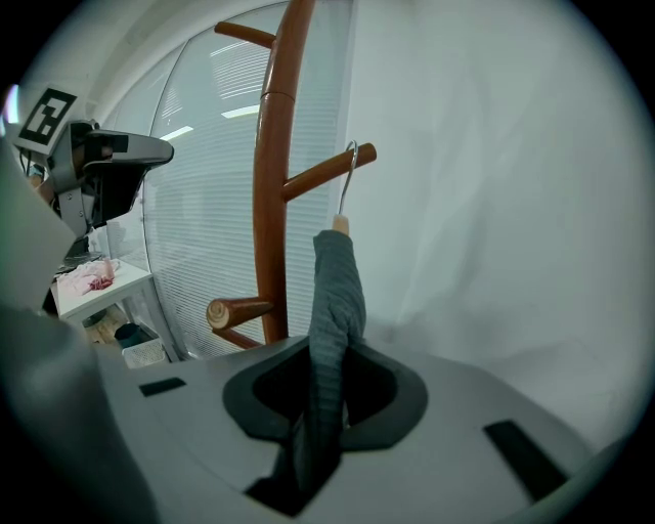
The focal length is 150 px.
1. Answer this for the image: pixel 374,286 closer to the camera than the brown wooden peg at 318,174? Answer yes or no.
no
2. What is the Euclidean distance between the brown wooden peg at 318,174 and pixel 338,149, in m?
0.390 m
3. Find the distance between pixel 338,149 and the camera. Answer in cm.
40.3 cm
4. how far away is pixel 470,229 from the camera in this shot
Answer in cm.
24.6 cm
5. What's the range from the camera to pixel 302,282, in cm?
54.1 cm
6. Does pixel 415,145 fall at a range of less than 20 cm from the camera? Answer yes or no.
no
